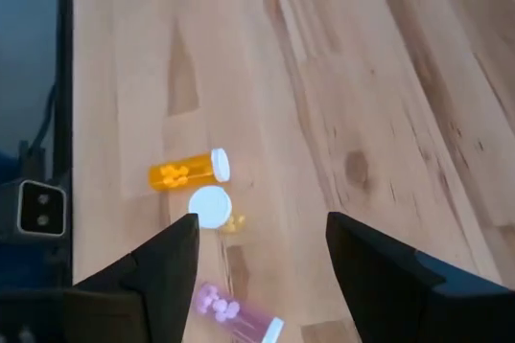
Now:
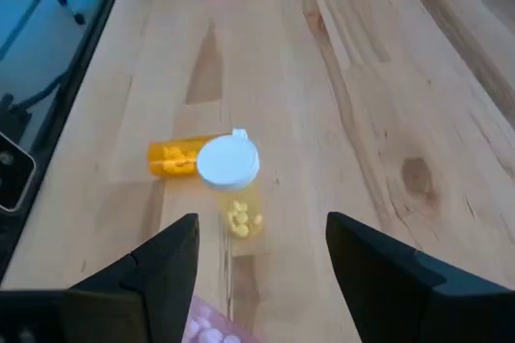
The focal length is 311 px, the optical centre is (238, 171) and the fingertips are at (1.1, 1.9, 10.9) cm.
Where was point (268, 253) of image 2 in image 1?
[251, 243]
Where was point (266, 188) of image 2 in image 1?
[244, 191]
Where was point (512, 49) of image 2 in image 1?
[446, 26]
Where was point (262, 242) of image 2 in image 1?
[246, 236]
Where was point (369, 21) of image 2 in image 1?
[323, 0]
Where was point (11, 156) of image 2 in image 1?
[46, 195]
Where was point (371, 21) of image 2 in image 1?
[325, 0]
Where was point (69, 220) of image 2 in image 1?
[104, 232]
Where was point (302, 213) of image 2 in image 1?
[273, 209]
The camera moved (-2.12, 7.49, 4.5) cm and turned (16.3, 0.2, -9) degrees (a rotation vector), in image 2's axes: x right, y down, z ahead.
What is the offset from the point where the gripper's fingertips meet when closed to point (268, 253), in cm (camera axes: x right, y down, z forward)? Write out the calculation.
Same point in image 1: (251, 243)
Lens distortion: small
Corrected for the turn = (251, 243) rotated by (-16.3, -0.2, 9) degrees = (231, 347)
Disparity in y = 347 - 253 = 94 px
Pixels from centre = 347 - 171 = 176 px
Depth = (focal length * move down - pixels from centre * move ahead) / disparity = (311 * 7.49 - 176 * 4.5) / 94 = (2329.39 - 792) / 94 = 1537.39 / 94 = 16.4 cm
Right of the camera = (x - centre x) * depth / focal length = (268 - 238) * 16.4 / 311 = 1.6 cm
Down from the camera = (y - centre y) * depth / focal length = (253 - 171) * 16.4 / 311 = 4.3 cm
From the fingertips = (right, down, depth) - fingertips = (1.6, 4.3, 16.4) - (1.1, 1.9, 10.9) = (0.5, 2.4, 5.5) cm
Is that point where the fingertips would close? no
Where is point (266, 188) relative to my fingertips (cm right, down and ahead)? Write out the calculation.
Same point in image 1: (244, 191)
Lens distortion: small
Corrected for the turn = (244, 191) rotated by (-16.3, -0.2, 9) degrees = (233, 284)
Disparity in y = 284 - 188 = 96 px
Pixels from centre = 284 - 171 = 113 px
Depth = (focal length * move down - pixels from centre * move ahead) / disparity = (311 * 7.49 - 113 * 4.5) / 96 = (2329.39 - 508.5) / 96 = 1820.89 / 96 = 19.0 cm
Right of the camera = (x - centre x) * depth / focal length = (266 - 238) * 19.0 / 311 = 1.7 cm
Down from the camera = (y - centre y) * depth / focal length = (188 - 171) * 19.0 / 311 = 1.0 cm
From the fingertips = (right, down, depth) - fingertips = (1.7, 1.0, 19.0) - (1.1, 1.9, 10.9) = (0.6, -0.9, 8.1) cm
Is that point where the fingertips would close? no
